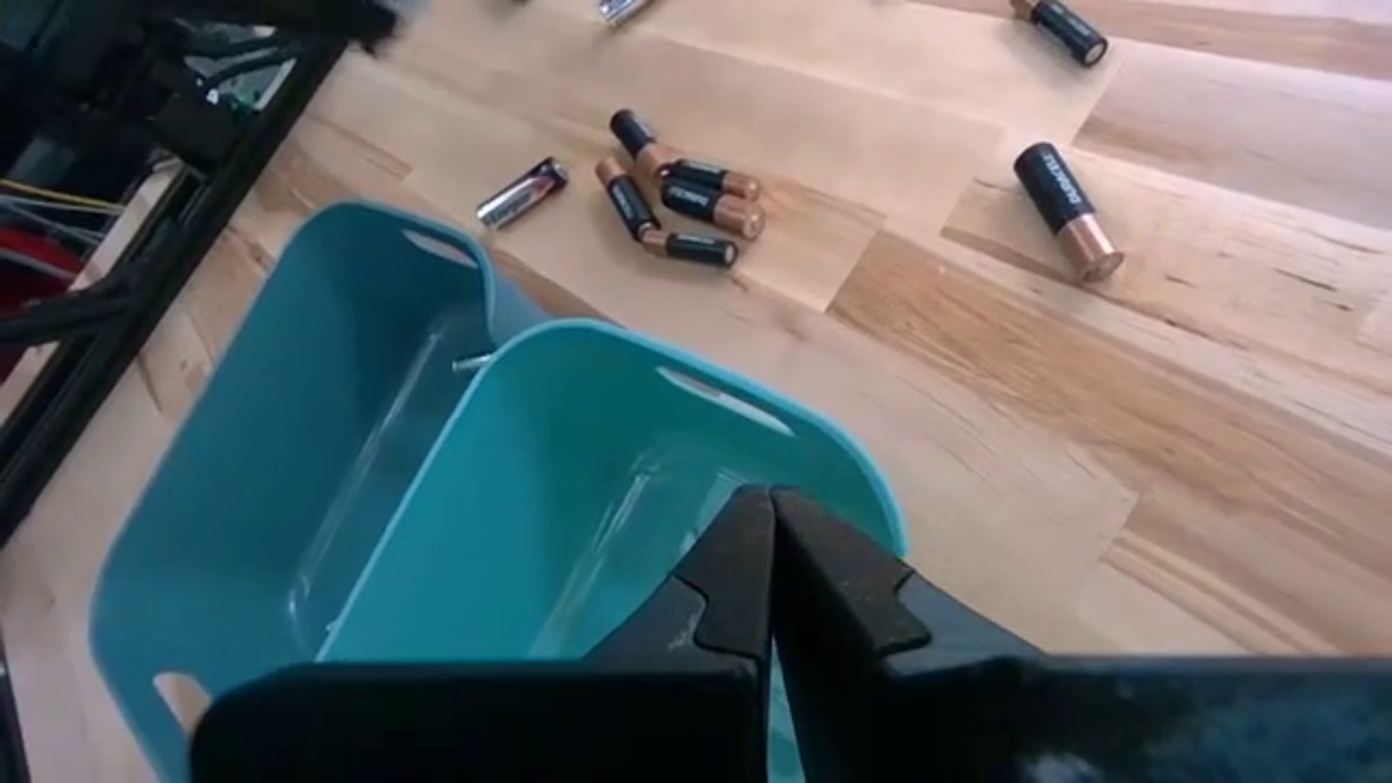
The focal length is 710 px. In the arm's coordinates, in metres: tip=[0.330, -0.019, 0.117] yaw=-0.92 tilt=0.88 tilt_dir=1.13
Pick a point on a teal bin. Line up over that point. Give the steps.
Teal bin: pixel (292, 464)
Going straight down, the gripper lands at: (951, 597)
Error right in the picture ≈ -0.274 m
Error up in the picture ≈ 0.068 m
Picture right, in the arm's axes = (cos(yaw), sin(yaw)) = (cos(-0.92), sin(-0.92)) = (0.606, -0.796)
Picture up, in the arm's axes = (-sin(yaw), cos(yaw)) = (0.796, 0.606)
Move = error right × picture right + error up × picture up = -0.274 × (0.606, -0.796) + 0.068 × (0.796, 0.606) = (-0.112, 0.259) m
Goal = tip + move = (0.330, -0.019) + (-0.112, 0.259) = (0.218, 0.240) m
Length of the move = √((-0.112)² + 0.259²) = 0.282 m
Lined up before the move (within 0.02 m)? 0.282 ≥ 0.02, so no
